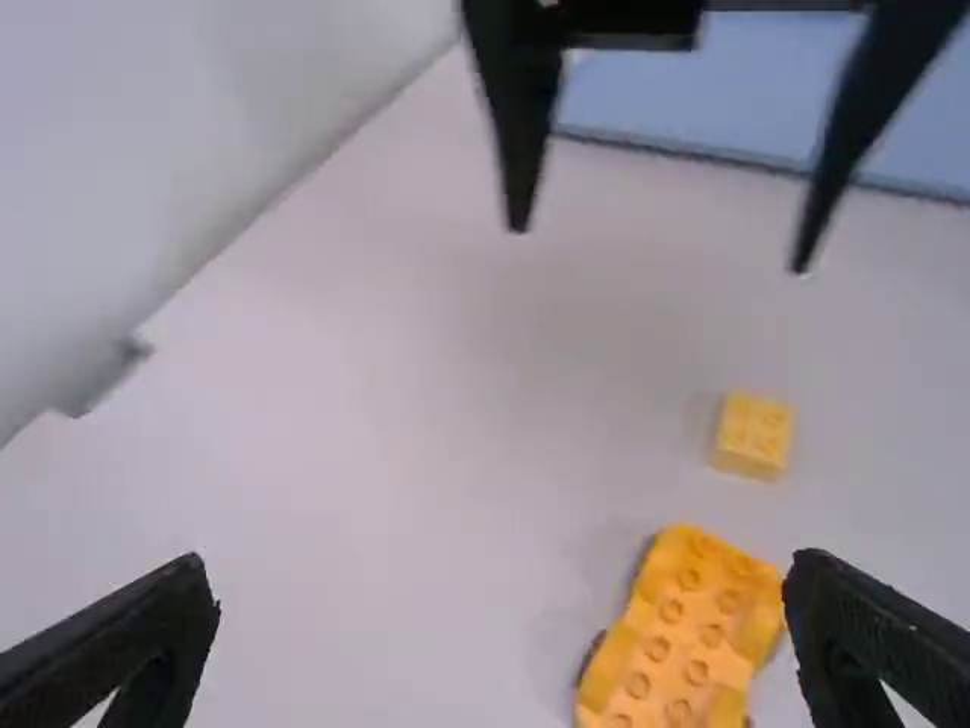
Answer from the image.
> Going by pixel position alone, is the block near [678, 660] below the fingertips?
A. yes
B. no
A
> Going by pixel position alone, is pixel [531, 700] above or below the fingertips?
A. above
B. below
B
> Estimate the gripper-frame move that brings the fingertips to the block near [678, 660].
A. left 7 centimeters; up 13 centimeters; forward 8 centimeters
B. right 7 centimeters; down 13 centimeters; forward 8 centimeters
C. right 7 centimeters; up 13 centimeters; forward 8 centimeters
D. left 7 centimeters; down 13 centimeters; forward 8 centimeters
B
